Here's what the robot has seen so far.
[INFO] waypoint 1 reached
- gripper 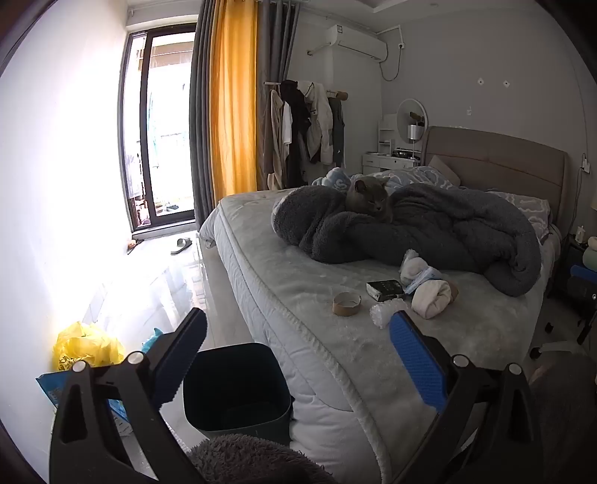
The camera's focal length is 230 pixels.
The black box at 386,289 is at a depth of 0.41 m.
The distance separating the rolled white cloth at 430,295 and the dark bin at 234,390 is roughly 0.55 m.
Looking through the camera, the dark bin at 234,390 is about 0.53 m away.
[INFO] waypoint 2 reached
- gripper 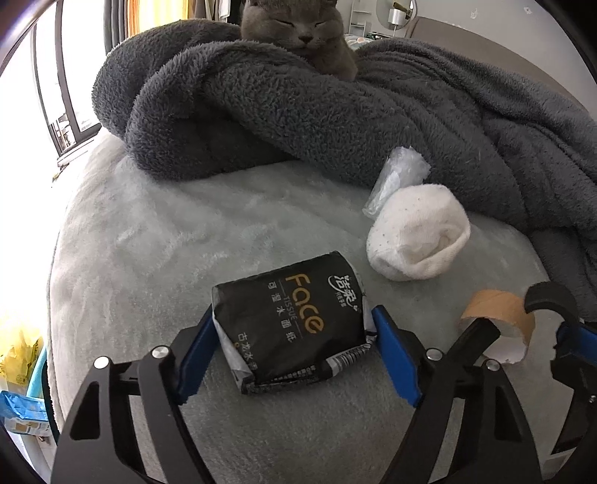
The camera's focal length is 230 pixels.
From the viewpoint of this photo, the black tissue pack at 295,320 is 0.10 m away.
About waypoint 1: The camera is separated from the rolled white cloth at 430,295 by 0.33 m.
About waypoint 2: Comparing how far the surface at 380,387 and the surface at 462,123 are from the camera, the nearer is the surface at 380,387.
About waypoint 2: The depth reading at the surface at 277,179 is 0.20 m.
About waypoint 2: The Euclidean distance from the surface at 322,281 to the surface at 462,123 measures 0.22 m.
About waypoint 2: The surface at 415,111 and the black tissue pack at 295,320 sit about 0.21 m from each other.
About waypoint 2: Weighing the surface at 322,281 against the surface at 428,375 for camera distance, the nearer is the surface at 428,375.
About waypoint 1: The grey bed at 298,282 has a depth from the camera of 0.47 m.
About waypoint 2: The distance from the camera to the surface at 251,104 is 0.13 m.
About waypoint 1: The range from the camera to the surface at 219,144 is 1.78 m.
